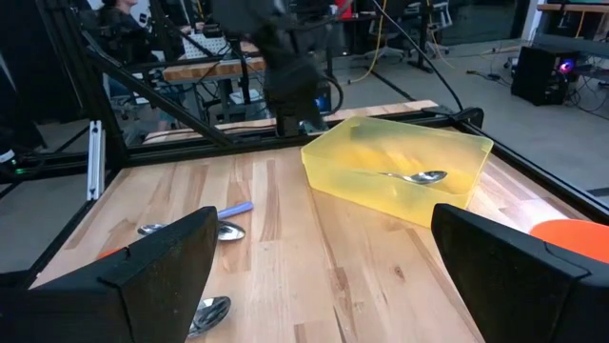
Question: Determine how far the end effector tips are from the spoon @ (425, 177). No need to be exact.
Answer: Approximately 0.43 metres

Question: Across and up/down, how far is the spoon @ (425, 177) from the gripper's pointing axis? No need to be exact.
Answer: Right by 0.18 metres / down by 0.13 metres

